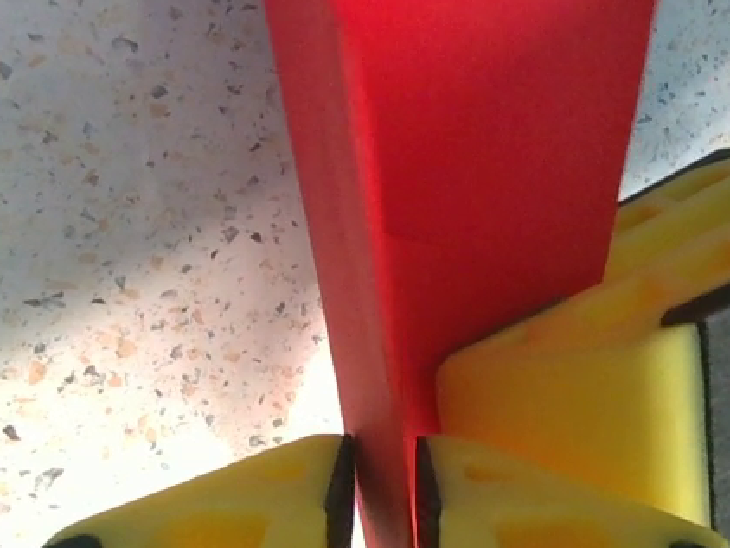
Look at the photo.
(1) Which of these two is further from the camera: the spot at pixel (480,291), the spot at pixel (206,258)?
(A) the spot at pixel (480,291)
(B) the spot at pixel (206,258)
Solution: (B)
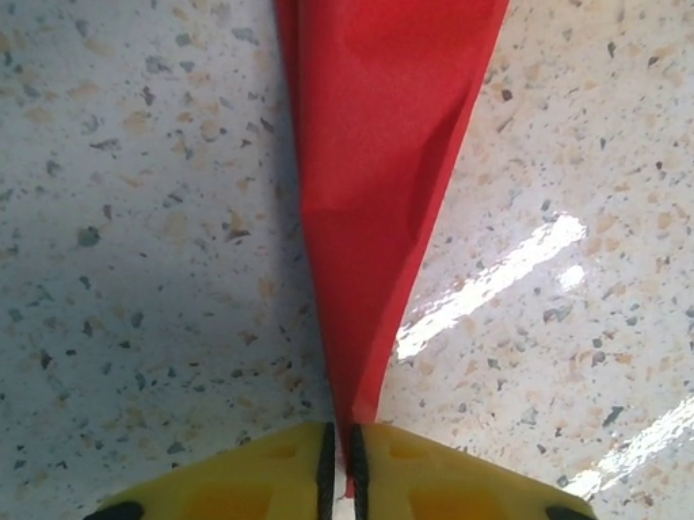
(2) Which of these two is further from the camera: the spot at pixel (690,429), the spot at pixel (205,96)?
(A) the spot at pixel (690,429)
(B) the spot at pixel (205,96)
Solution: (A)
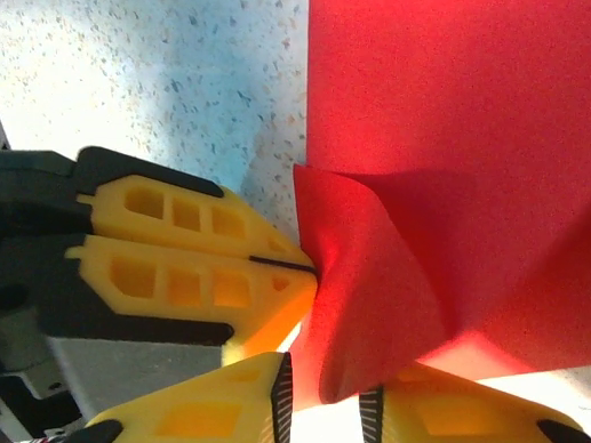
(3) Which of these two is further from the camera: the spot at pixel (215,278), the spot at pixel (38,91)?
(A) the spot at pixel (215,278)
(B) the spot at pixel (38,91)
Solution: (B)
